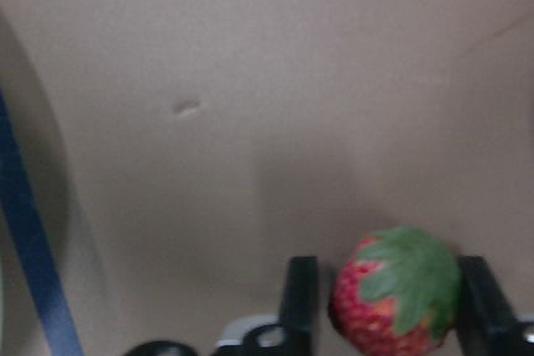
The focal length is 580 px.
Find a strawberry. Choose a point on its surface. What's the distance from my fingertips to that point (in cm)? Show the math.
Where the fingertips would meet: at (387, 295), depth: about 15.9 cm
Strawberry: at (394, 296), depth: about 13.1 cm
Forward = object depth - fingertip depth = 13.1 - 15.9 = -2.8 cm
Right of the fingertips: about 0.0 cm
Down from the fingertips: about -0.7 cm
Total distance = sqrt(forward^2 + right^2 + down^2) = sqrt((-2.8)^2 + 0.0^2 + (-0.7)^2) = 2.9 cm
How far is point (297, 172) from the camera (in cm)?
14.6
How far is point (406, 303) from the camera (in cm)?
13.1
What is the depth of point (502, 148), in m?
0.142
